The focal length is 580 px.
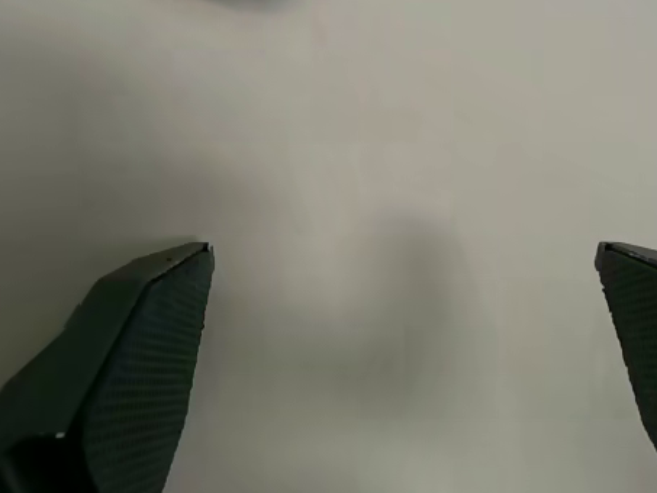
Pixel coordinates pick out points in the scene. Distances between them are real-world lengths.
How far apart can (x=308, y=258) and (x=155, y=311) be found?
48 mm

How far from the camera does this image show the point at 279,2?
14.0 centimetres

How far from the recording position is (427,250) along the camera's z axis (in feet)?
0.453

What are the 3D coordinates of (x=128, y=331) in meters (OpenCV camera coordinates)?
(-0.023, 0.010, 0.067)

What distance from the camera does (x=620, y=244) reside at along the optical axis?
9.5 cm

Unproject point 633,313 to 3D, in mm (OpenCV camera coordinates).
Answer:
(48, 11, 89)

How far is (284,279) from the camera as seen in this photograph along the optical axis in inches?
4.45

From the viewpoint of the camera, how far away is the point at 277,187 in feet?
0.395

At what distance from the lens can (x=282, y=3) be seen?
140 millimetres

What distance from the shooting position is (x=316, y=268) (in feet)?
0.390

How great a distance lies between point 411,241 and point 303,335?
1.60 inches

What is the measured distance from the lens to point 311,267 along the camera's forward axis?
0.118 m

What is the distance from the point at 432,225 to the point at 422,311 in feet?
0.076

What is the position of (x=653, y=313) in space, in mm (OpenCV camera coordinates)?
(48, 10, 82)

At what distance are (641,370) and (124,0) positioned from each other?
118mm

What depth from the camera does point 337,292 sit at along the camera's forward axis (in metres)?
0.120
